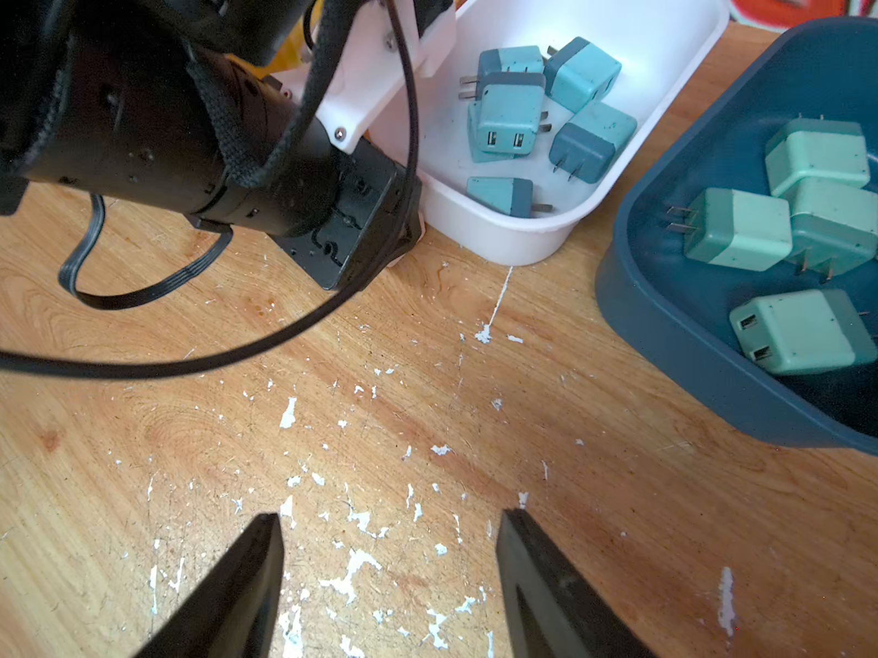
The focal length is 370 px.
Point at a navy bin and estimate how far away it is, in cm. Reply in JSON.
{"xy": [673, 352], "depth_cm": 19.8}
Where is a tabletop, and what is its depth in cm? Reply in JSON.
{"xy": [387, 370], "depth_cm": 25.2}
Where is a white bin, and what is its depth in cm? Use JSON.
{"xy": [501, 244], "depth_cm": 23.4}
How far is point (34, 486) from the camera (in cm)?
25.1
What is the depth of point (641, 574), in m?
0.194
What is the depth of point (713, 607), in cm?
18.6
